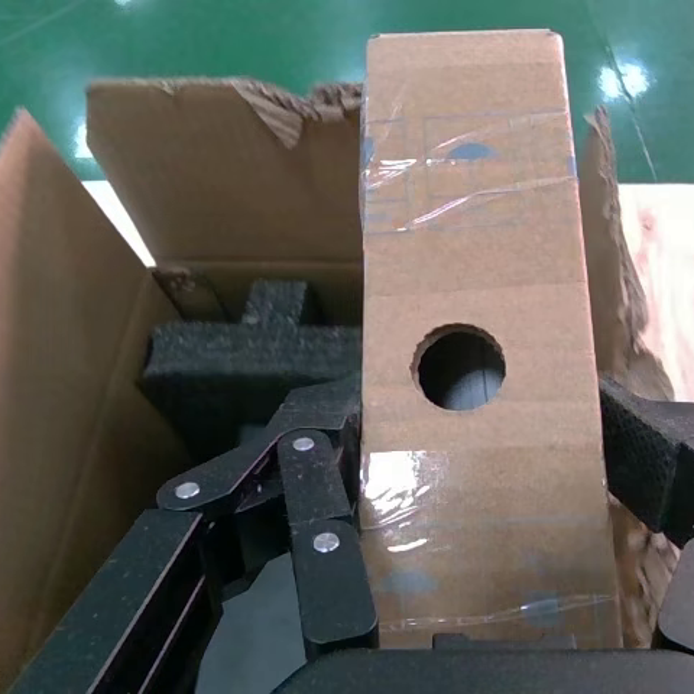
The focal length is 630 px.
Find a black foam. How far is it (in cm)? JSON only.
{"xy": [224, 367], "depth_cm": 43.4}
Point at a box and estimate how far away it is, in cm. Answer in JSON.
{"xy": [10, 454], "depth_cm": 32.2}
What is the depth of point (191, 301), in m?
0.494
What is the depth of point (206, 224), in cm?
44.3
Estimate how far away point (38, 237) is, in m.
0.339
